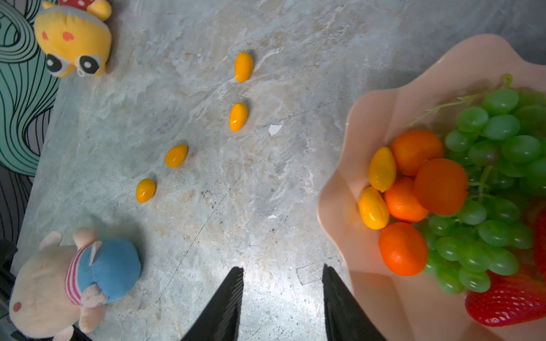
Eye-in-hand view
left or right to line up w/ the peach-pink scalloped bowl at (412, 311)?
Confirmed: right.
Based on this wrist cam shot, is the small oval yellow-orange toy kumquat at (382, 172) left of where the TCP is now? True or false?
False
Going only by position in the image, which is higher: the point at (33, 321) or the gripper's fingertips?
The gripper's fingertips are higher in the image.
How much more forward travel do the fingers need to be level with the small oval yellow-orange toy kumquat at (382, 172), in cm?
9.7 centimeters more.
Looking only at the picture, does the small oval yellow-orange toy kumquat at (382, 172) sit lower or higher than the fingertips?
The small oval yellow-orange toy kumquat at (382, 172) is higher in the picture.
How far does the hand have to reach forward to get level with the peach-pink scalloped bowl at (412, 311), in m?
0.035 meters more.
